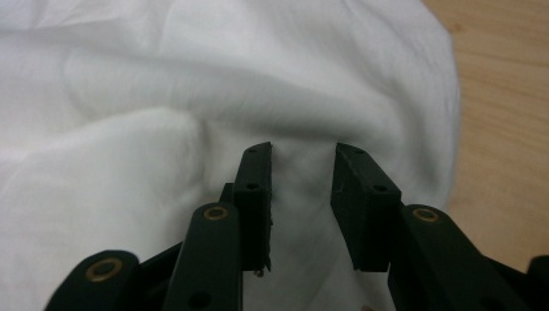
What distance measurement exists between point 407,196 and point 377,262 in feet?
0.104

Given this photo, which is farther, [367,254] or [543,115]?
[543,115]

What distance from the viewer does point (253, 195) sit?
7.3 cm

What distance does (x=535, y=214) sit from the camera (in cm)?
11.4

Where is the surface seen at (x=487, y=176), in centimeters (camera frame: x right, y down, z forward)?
(8.8, 0.9, 12.0)

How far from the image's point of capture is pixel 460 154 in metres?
0.120

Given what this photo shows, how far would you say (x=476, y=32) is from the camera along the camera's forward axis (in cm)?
15.3

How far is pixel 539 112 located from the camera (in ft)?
0.436

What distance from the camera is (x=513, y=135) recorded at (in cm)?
12.8

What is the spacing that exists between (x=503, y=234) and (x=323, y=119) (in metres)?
0.082

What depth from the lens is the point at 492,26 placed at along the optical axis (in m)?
0.155

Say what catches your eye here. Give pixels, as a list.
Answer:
- dress (157, 96)

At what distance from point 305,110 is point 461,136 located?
0.230ft

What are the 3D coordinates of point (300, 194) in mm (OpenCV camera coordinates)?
(9, 13, 99)

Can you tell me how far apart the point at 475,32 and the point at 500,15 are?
22 mm

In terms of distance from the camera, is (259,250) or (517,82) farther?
(517,82)

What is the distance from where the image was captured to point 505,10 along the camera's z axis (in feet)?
0.526

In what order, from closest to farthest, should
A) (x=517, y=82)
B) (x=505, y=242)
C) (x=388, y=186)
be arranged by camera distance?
(x=388, y=186), (x=505, y=242), (x=517, y=82)
